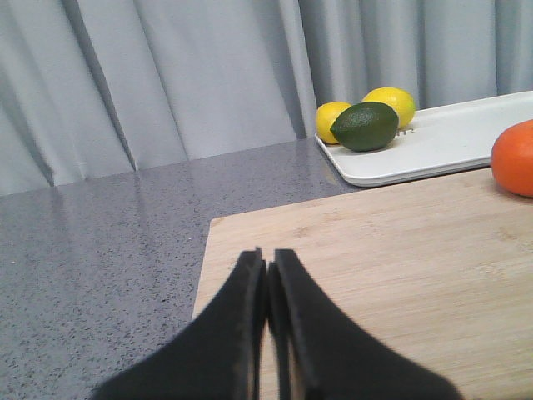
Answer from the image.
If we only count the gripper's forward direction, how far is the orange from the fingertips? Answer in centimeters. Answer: The orange is 19.7 cm ahead.
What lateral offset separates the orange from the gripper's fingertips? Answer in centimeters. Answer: About 18.8 cm right, I think.
